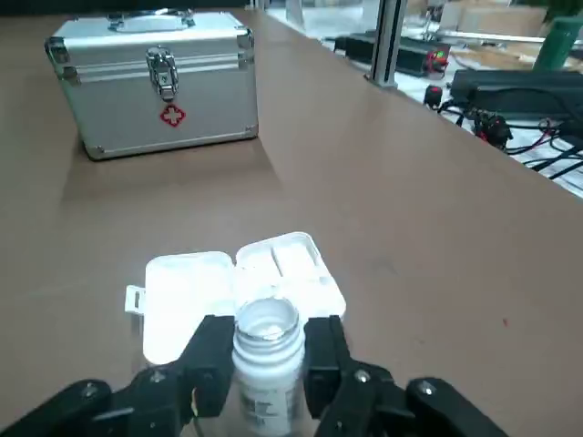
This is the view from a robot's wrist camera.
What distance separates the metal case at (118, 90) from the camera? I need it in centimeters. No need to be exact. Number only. 45
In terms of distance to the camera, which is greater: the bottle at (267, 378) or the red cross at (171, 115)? red cross
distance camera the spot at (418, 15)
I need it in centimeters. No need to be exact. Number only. 150
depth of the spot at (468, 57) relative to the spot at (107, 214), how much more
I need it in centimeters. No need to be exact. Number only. 56
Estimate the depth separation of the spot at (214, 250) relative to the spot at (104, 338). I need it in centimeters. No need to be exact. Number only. 8
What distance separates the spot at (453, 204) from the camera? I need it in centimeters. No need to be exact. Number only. 43
